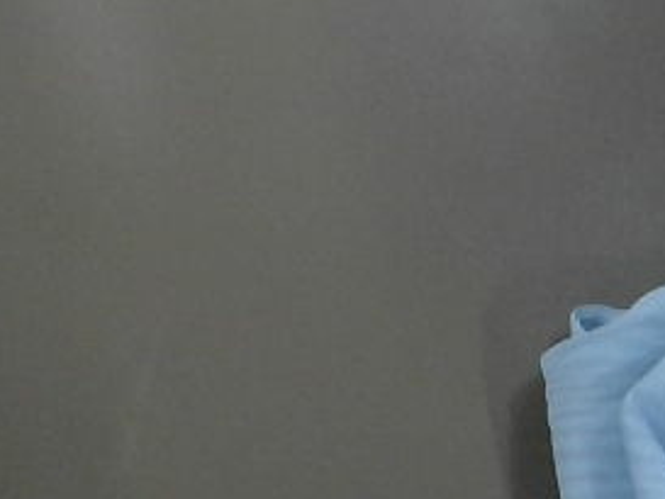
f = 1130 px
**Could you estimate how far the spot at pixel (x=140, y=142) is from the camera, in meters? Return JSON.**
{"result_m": 0.346}

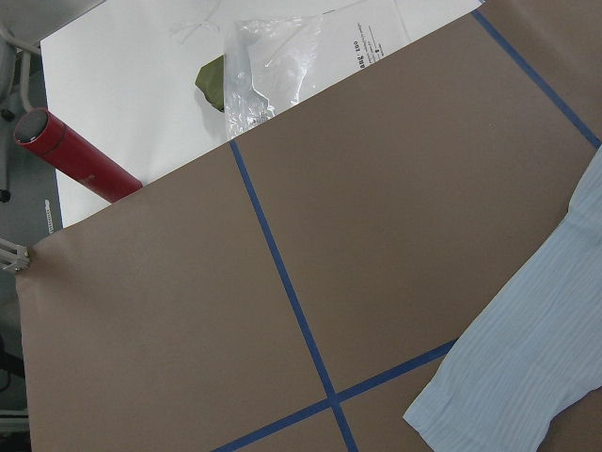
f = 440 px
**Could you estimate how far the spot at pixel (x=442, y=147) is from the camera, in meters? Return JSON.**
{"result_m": 0.563}

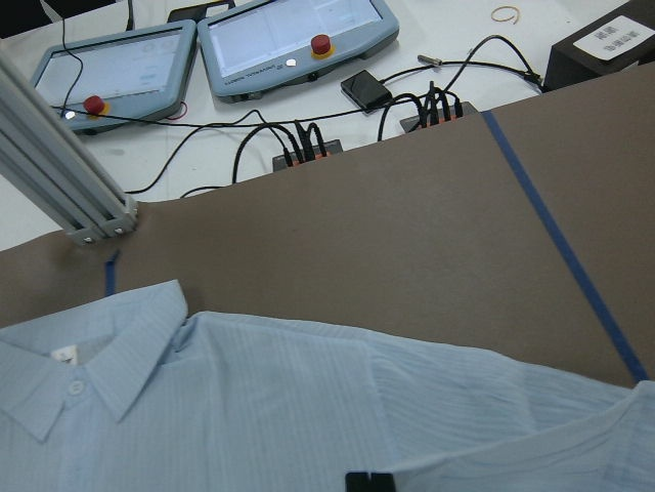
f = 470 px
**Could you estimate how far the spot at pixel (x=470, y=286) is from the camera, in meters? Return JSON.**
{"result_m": 0.383}

